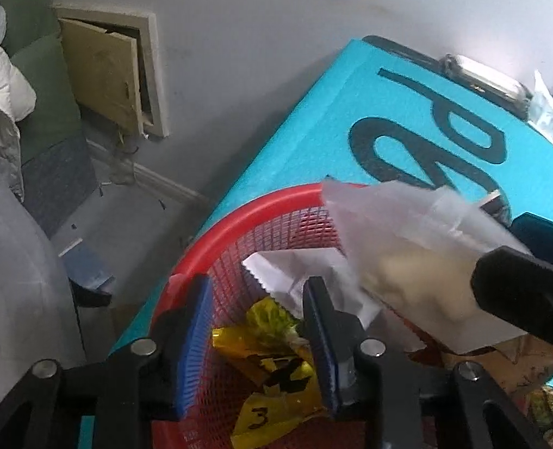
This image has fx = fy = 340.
Estimate the distance between the camera and the spot at (287, 227). Roughly is fine. Reply in plain English.

Around 6 inches.

From this vantage point, how far off is the spot at (311, 131)? Roughly is fine. Reply in plain English.

It's about 10 inches away.

Determine whether the spot at (213, 100) is positioned farther from the camera than the spot at (175, 315).

yes

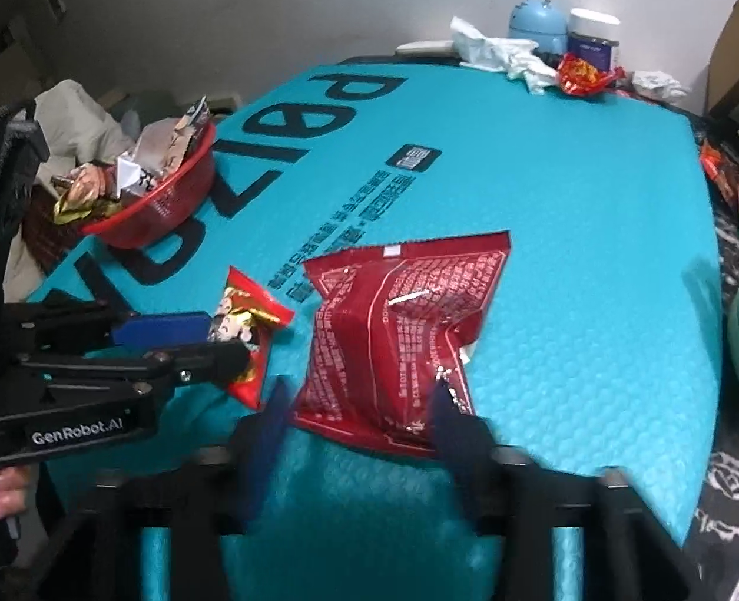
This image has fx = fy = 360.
Estimate the distance between the camera and the spot at (434, 17). Roughly is fine. Reply in plain English.

Around 18 inches.

From this vantage point, how far off is the spot at (423, 405)? Roughly is fine. Reply in plain English.

It's about 5 inches away.

Determine whether the spot at (127, 450) is positioned farther from the camera than the spot at (254, 274).

no

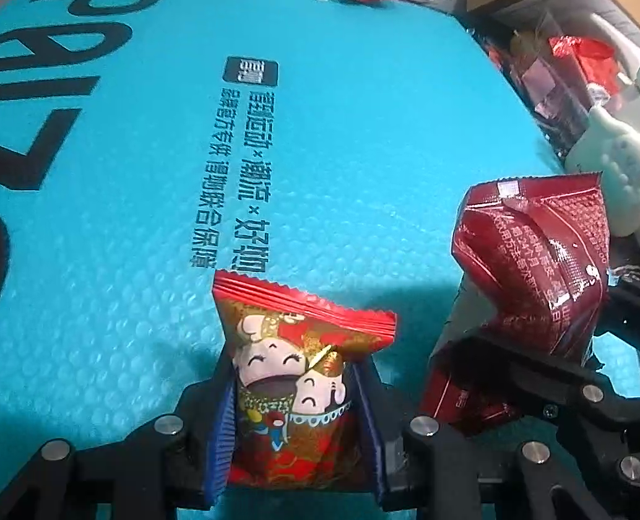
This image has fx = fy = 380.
Estimate the distance between the camera and the spot at (280, 39). Roughly is fine. Reply in plain English.

Around 11 inches.

From this vantage point, how far off is the spot at (27, 347)? Roughly is fine. Reply in plain English.

It's about 5 inches away.

Determine whether the spot at (528, 161) is positioned farther from the camera than the spot at (52, 176).

yes

